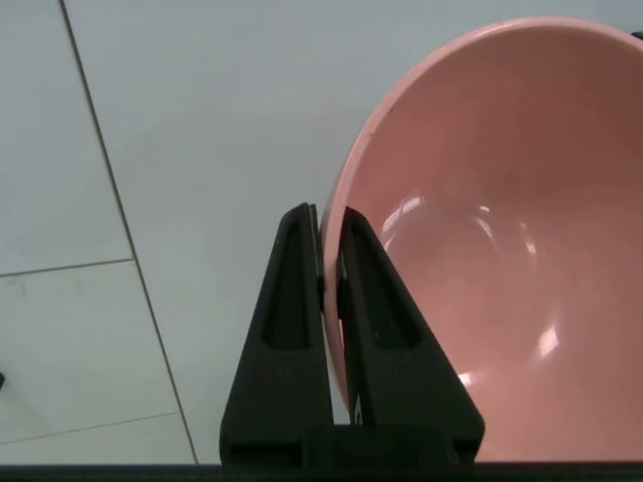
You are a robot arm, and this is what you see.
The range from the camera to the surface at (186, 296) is 12.9 inches.
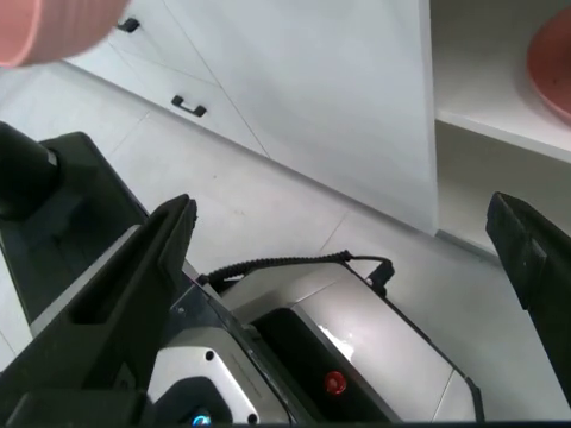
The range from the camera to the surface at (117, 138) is 47.0 inches.
